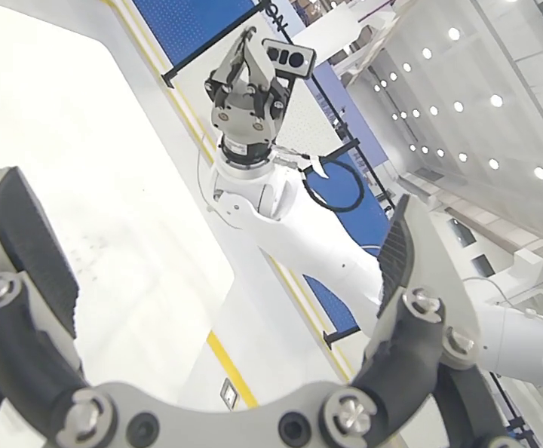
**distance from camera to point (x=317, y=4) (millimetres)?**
6017

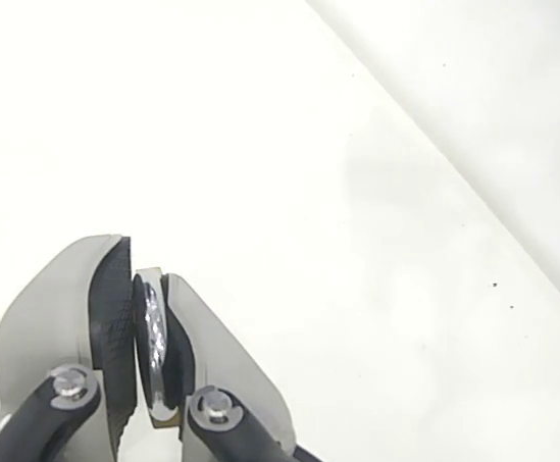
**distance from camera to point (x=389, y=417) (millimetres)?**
189

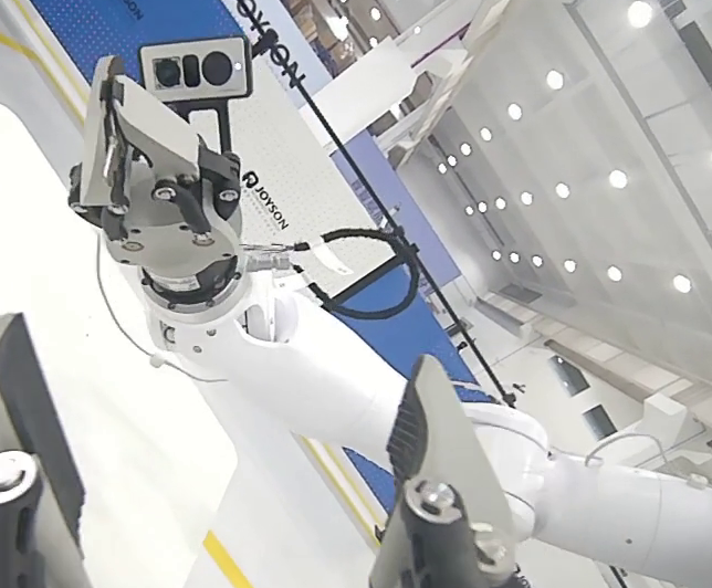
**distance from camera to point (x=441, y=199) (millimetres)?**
6731

